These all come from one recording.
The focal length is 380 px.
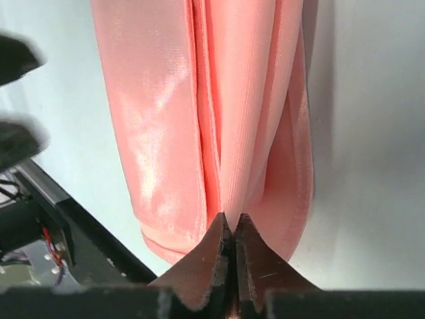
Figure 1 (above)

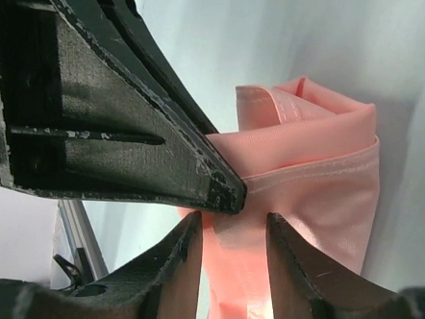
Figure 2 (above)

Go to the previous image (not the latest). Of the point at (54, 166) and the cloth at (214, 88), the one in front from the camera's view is the cloth at (214, 88).
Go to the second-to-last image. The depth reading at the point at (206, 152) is 180 mm.
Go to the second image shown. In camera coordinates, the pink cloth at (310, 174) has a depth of 137 mm.
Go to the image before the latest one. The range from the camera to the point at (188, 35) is 165 mm.
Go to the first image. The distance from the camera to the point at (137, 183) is 225 mm.
